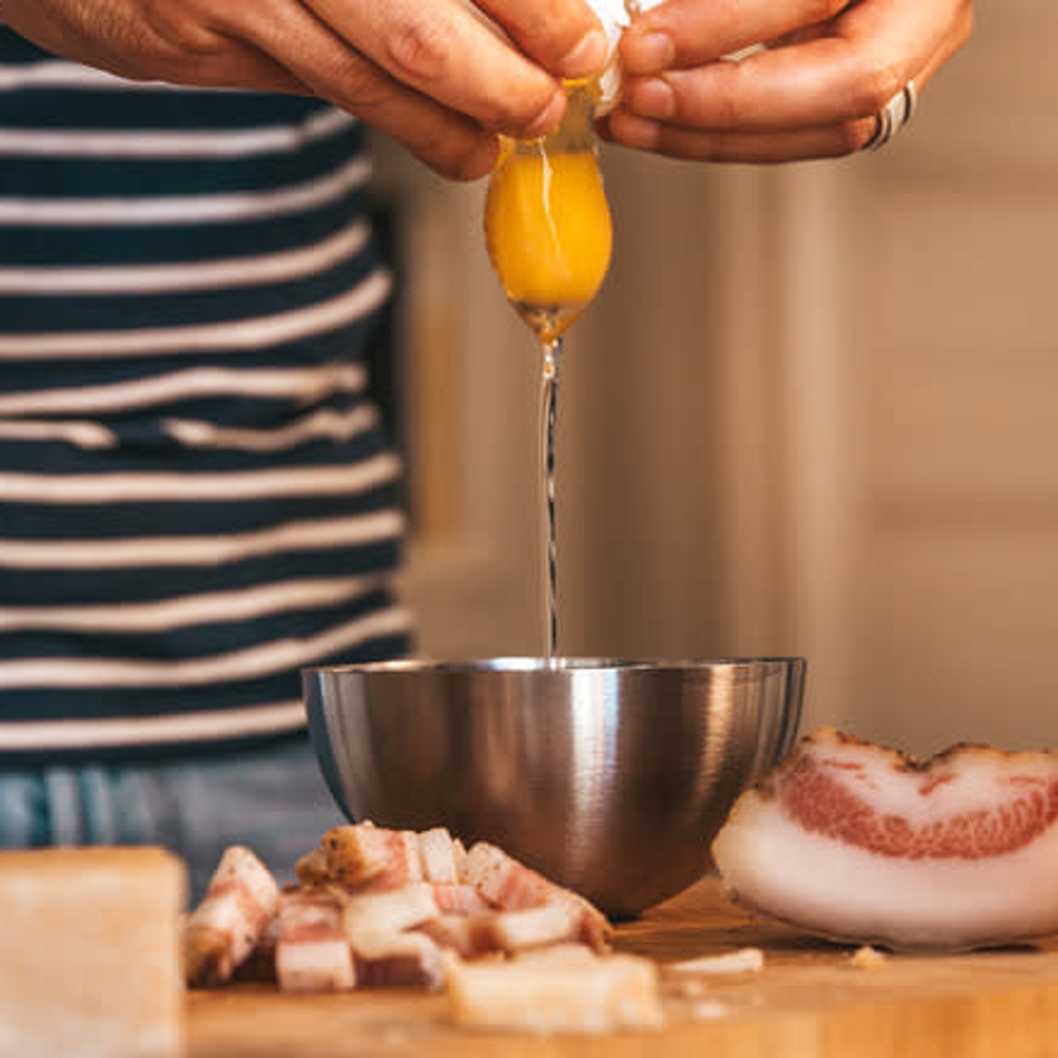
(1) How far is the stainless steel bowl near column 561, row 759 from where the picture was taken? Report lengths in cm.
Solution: About 95 centimetres.
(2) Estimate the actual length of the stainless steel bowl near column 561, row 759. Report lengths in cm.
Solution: About 14 centimetres.
